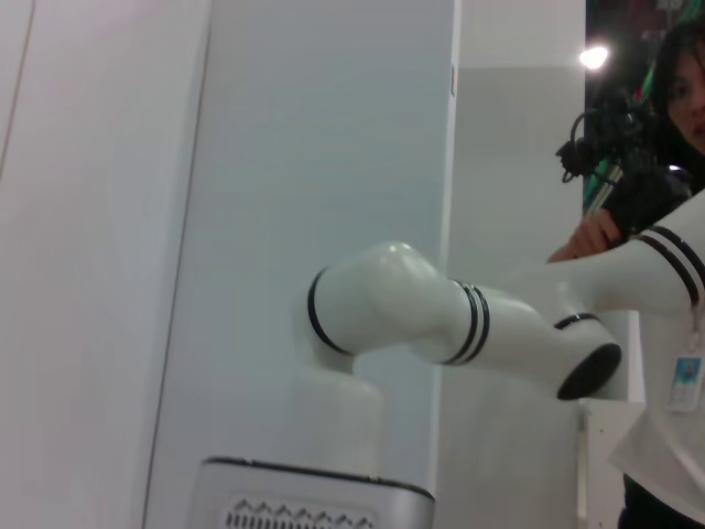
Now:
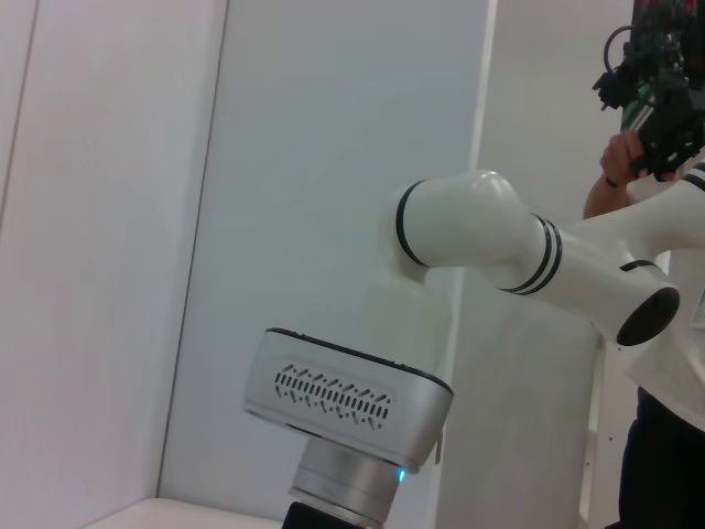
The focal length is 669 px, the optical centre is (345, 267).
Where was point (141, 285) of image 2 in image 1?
[112, 398]
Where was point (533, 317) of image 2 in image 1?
[513, 401]
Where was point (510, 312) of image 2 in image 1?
[489, 397]
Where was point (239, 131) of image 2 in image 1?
[211, 235]
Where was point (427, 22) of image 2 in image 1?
[390, 125]
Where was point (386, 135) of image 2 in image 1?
[356, 232]
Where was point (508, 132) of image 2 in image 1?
[473, 218]
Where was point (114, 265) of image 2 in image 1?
[84, 379]
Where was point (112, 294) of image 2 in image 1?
[82, 411]
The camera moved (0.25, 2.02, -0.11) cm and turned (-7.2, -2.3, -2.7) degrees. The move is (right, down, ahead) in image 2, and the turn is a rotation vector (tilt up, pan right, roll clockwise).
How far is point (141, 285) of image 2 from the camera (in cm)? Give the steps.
Same point in image 1: (112, 398)
Lens distortion: small
Corrected for the turn = (112, 398) rotated by (7.2, 2.3, 2.7) degrees = (141, 301)
Parallax in y = 301 − 285 = 16 px
Pixels from centre = 301 − 267 = 34 px
Depth = (focal length × move down − pixels from centre × move ahead) ÷ parallax = (669 × 2.02 − 34 × (-0.11)) ÷ 16 = (1351.38 − (-3.74)) ÷ 16 = 1355.12 ÷ 16 = 84.7 cm
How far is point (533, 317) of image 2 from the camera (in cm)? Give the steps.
Same point in image 1: (513, 401)
Lens distortion: small
Corrected for the turn = (513, 401) rotated by (7.2, 2.3, 2.7) degrees = (534, 325)
Parallax in y = 325 − 317 = 8 px, too small to triangulate
Depth ≈ 185.1 cm
